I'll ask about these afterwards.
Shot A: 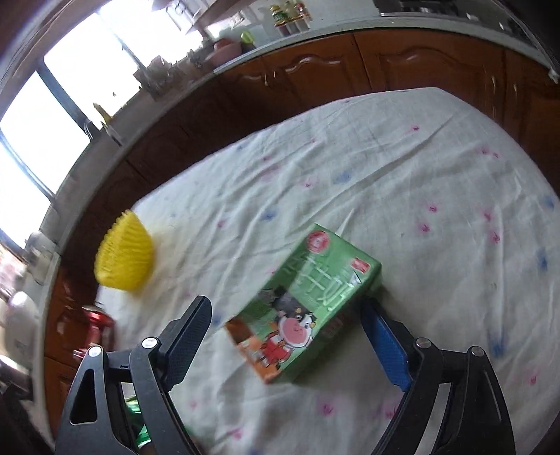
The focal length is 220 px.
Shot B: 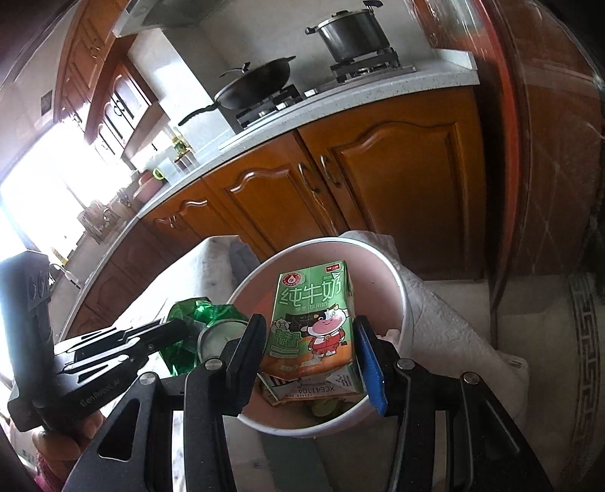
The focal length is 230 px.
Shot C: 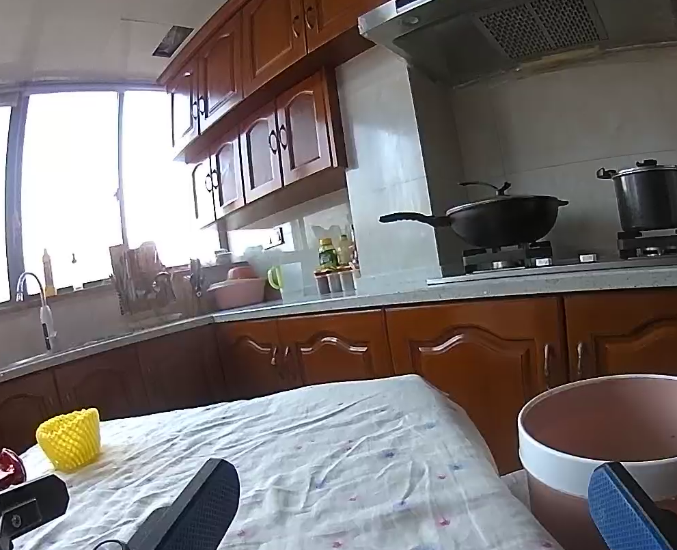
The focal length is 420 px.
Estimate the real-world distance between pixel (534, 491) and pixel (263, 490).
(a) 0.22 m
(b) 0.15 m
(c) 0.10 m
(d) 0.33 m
a
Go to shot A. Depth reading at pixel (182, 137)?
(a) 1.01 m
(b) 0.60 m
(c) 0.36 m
a
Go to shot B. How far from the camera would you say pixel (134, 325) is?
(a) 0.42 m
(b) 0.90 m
a
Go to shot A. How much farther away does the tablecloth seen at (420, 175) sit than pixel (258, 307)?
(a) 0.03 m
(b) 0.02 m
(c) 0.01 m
a
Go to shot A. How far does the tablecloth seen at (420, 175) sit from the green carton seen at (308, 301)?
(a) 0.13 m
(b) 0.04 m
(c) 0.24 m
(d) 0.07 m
a
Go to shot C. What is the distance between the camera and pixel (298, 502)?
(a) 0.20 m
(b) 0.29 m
b
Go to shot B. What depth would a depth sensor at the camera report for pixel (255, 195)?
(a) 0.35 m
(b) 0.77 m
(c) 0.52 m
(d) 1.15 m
b
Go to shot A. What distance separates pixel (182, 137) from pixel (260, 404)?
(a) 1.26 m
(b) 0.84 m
a
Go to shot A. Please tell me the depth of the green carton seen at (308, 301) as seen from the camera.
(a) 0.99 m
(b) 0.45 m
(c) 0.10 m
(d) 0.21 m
c
